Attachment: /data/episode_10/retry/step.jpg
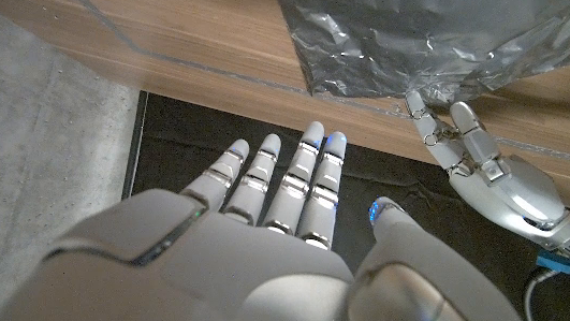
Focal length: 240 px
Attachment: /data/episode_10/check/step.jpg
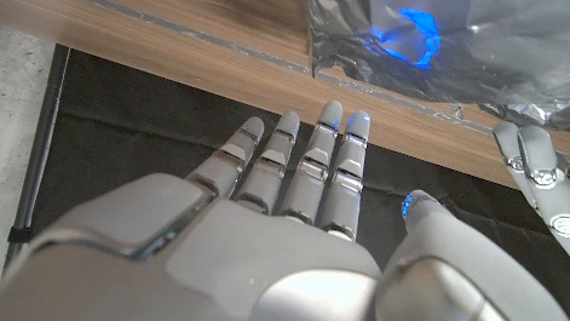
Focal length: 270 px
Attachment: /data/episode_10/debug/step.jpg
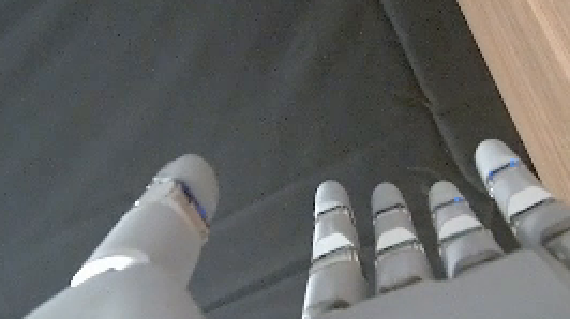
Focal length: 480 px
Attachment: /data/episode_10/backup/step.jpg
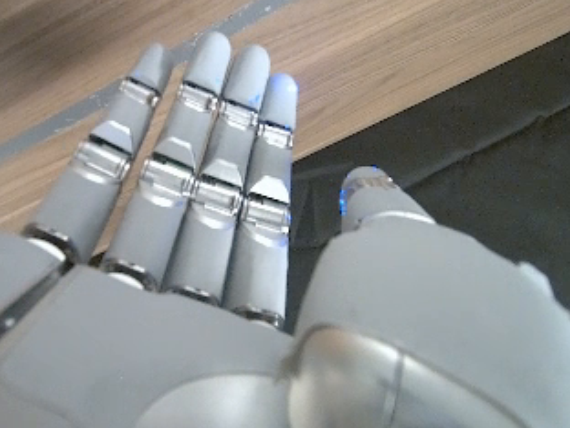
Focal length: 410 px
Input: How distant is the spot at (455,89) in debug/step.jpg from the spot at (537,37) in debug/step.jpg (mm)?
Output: 163 mm
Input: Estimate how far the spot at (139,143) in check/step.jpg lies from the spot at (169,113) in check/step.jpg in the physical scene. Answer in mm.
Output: 77 mm
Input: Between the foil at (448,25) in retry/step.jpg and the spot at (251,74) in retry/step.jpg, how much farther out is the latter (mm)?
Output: 198 mm
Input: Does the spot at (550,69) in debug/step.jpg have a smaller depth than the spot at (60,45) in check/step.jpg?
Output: Yes
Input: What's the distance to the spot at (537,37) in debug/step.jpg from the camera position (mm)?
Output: 383 mm
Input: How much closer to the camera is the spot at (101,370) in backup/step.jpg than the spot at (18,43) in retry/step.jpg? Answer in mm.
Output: 379 mm
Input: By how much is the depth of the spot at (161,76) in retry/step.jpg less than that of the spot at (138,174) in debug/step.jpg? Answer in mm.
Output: 167 mm
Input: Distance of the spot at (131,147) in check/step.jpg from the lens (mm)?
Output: 542 mm
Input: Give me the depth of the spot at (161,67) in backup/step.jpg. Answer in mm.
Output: 127 mm
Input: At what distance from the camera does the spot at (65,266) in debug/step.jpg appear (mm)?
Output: 658 mm
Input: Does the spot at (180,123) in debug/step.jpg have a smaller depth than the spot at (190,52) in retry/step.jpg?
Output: No
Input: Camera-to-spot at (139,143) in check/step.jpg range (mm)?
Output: 542 mm
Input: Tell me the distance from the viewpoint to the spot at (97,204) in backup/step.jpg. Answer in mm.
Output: 95 mm
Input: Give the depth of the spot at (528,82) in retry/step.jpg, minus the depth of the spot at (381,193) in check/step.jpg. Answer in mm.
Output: -297 mm
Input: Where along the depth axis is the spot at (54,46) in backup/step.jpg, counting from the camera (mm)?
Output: 239 mm
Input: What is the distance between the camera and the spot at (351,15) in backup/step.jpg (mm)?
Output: 339 mm
